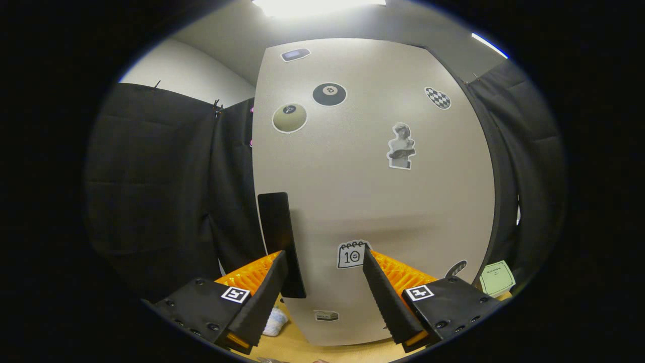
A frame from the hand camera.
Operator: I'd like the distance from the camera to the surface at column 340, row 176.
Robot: approximately 7.0 inches
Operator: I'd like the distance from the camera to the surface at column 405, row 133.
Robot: approximately 7.0 inches
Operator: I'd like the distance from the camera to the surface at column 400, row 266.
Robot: approximately 4.0 inches
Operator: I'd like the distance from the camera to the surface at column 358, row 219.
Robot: approximately 6.8 inches
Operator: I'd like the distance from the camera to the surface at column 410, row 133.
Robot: approximately 6.9 inches
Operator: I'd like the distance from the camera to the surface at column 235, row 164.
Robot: approximately 23.1 inches
